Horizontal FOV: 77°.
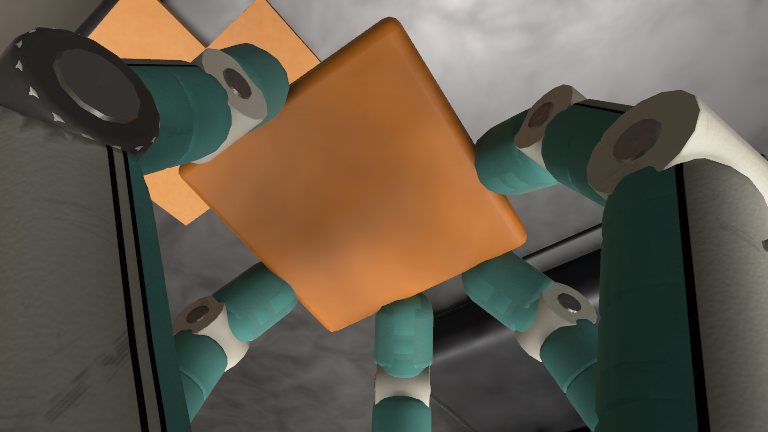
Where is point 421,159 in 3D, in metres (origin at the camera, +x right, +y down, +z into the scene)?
(0.009, -0.014, 0.120)

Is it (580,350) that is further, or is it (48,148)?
(580,350)

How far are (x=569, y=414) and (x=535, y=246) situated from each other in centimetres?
23.1

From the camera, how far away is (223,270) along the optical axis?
20.52 inches

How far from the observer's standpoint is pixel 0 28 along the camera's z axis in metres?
1.23

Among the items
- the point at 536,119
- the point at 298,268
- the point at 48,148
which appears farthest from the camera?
the point at 298,268

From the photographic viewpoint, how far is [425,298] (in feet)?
0.49

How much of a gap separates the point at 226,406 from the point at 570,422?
47.6 cm

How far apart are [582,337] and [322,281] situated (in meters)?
0.07

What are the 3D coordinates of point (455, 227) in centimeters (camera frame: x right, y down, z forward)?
(1.9, 0.3, 13.0)

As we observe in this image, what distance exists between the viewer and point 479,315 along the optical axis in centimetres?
49.8

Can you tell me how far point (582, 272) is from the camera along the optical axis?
0.46 metres

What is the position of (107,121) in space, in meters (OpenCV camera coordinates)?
(-0.033, -0.011, 0.057)

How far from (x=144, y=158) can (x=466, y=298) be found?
49.2 cm

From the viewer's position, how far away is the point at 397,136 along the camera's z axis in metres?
0.12

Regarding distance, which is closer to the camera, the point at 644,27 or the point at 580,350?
the point at 580,350

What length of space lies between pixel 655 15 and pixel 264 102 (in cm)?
34.2

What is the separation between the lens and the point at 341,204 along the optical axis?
128mm

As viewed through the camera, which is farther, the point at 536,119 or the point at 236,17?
the point at 236,17

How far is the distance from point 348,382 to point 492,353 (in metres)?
0.24

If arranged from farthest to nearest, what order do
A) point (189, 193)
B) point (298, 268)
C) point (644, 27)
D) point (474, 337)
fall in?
point (474, 337) → point (189, 193) → point (644, 27) → point (298, 268)

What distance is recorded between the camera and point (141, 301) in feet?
0.16

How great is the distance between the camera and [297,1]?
13.41 inches
